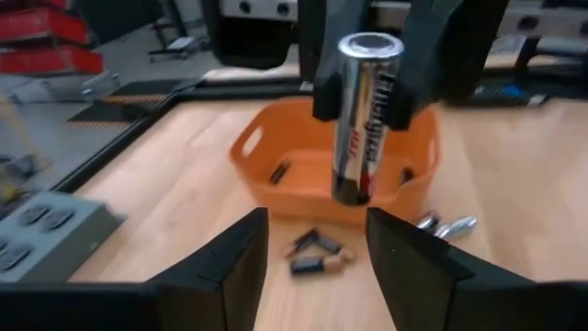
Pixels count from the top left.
Would getting the orange tray at (297,142) to the slim silvery battery at (370,50) involve moving it closer to the camera or farther from the camera?
Closer.
Using the slim silvery battery at (370,50) as the origin, is the grey power strip at (56,229) up or down along the image's vertical axis?
Down.
As the frame is displayed, does the grey power strip at (56,229) sit down or up from the orange tray at (297,142)?
Down.
